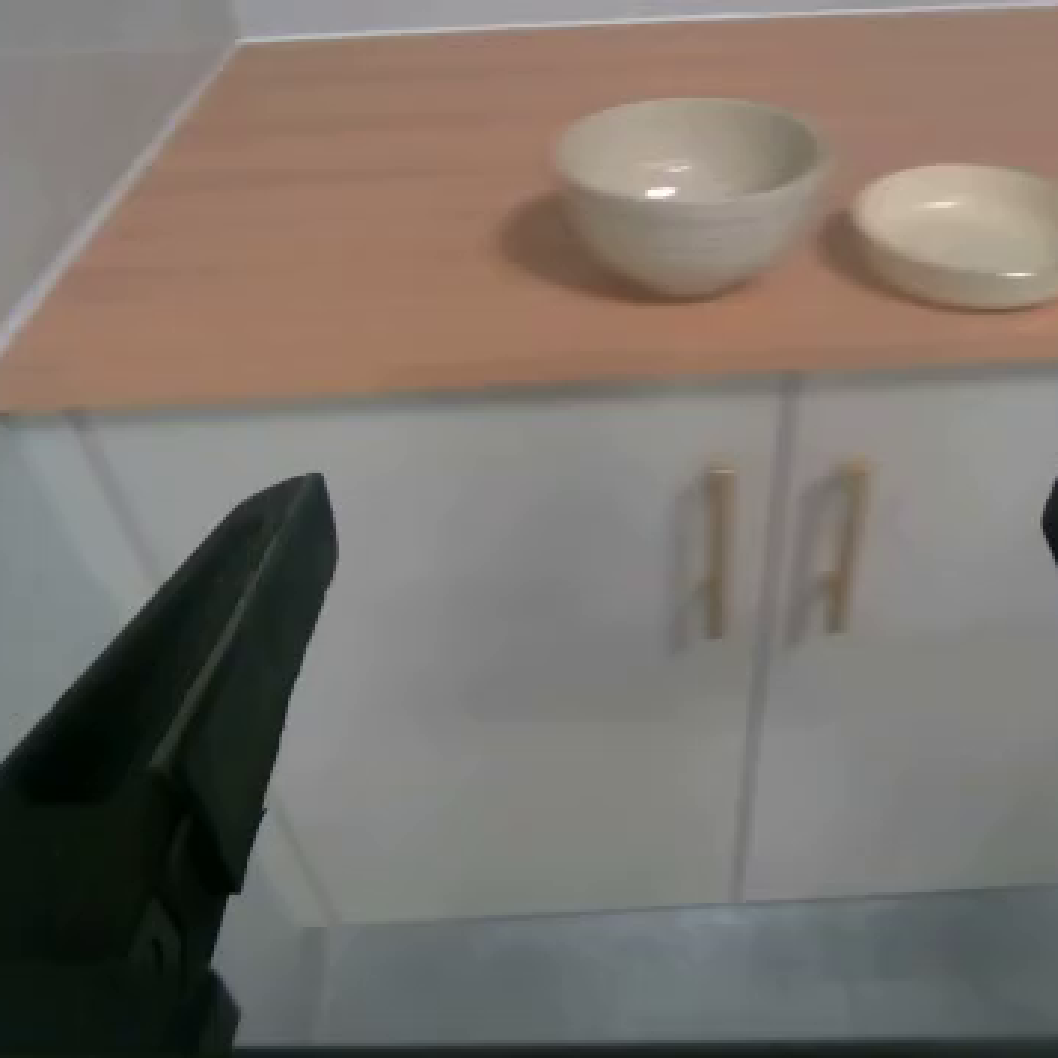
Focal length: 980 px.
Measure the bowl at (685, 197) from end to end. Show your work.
Actual span ≈ 12.3 cm
Edges: (563, 197), (815, 197)
Span in pixels = 815 − 563 = 252 px
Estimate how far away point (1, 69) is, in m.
0.50
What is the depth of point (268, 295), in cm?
51.6
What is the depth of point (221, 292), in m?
0.52
